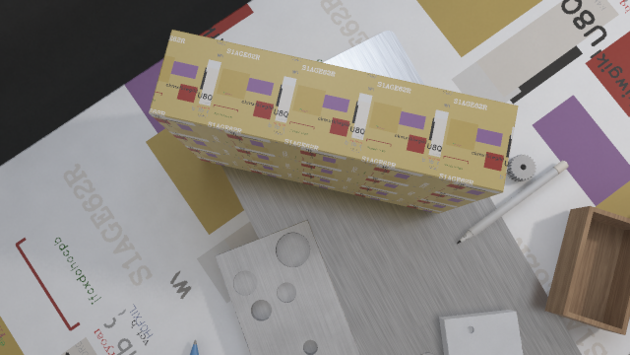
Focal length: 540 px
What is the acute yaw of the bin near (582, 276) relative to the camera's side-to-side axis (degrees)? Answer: About 72 degrees
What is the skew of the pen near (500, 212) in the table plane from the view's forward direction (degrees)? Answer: About 50 degrees
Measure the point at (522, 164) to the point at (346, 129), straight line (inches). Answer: About 10 in
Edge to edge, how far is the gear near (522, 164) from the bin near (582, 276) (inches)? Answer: About 2 in
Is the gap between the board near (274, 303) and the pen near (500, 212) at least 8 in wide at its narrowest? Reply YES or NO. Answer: NO
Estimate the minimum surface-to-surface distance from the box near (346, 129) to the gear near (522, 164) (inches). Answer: About 2 in
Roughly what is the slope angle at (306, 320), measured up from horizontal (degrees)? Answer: About 0 degrees
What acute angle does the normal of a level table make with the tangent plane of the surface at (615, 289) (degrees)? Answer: About 1 degree
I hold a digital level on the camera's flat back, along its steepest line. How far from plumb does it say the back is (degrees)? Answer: About 82 degrees
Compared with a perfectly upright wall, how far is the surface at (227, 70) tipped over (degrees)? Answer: About 90 degrees
